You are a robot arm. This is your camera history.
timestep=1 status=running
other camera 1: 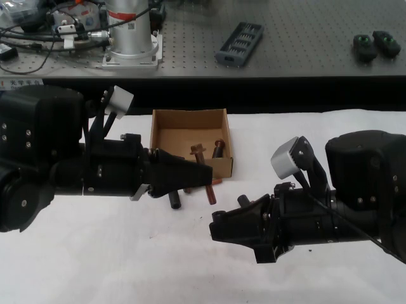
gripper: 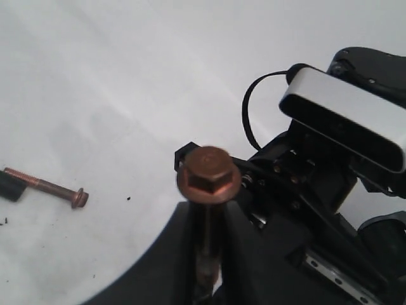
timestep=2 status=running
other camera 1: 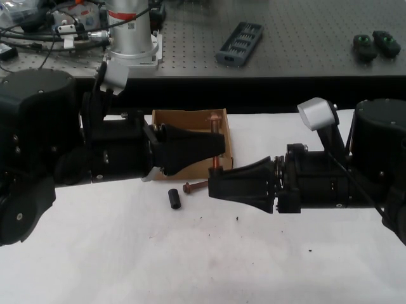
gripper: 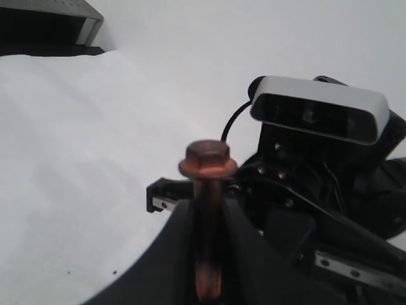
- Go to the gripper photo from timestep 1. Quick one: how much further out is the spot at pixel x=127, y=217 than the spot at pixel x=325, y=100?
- ~16.3 cm
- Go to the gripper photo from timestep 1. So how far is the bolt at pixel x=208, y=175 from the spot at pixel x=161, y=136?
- ~37.8 cm
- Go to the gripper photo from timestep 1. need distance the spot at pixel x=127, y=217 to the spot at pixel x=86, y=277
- ~7.7 cm
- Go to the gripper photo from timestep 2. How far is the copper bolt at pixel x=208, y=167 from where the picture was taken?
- ~10.8 cm
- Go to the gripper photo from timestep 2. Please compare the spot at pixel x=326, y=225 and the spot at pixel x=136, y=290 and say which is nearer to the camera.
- the spot at pixel x=136, y=290
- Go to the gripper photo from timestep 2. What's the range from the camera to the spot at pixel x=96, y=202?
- ~40.3 cm
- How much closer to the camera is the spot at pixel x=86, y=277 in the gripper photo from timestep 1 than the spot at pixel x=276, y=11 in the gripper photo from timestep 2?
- 38.0 cm
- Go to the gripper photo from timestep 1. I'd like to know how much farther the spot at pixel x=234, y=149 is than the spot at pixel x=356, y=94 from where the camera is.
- ~43.3 cm
